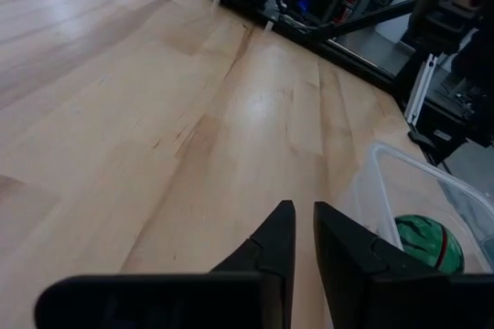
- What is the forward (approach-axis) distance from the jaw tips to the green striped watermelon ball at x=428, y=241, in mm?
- about 71 mm
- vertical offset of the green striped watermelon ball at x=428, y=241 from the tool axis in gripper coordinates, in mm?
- down by 58 mm
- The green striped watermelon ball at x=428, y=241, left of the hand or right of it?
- right
